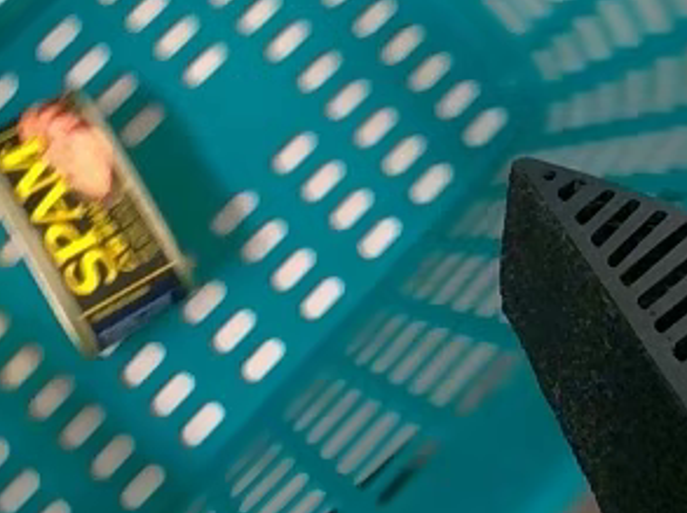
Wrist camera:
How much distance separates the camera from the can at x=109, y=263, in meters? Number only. 0.341
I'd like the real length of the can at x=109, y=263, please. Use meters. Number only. 0.092
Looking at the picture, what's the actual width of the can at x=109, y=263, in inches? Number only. 2.0
